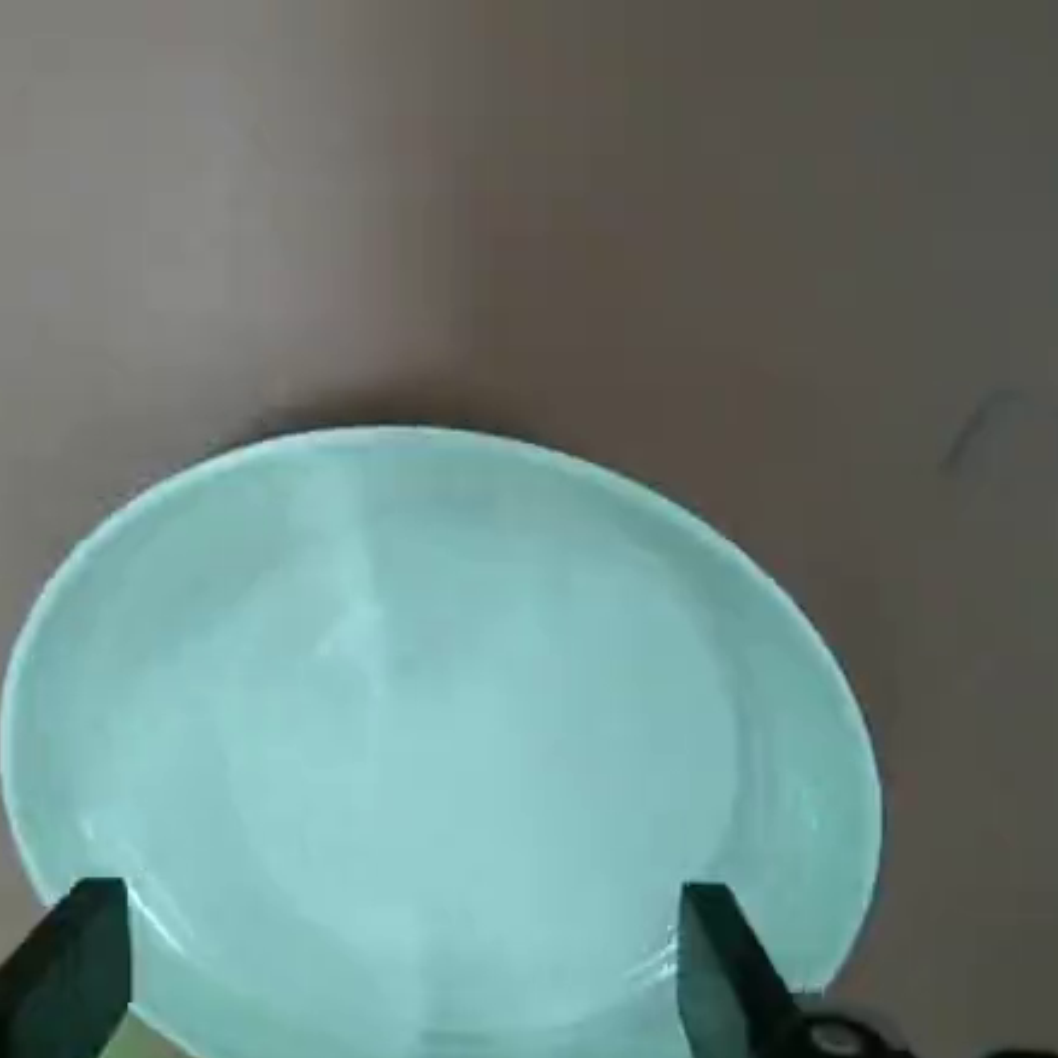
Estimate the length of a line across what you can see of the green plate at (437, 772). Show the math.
Actual size ~ 18.5 cm
Opposite edges: (1, 783), (878, 783)
Size in the image = 878 - 1 = 877 px
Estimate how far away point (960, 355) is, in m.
0.18
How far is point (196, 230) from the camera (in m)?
0.18
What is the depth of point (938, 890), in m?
0.23
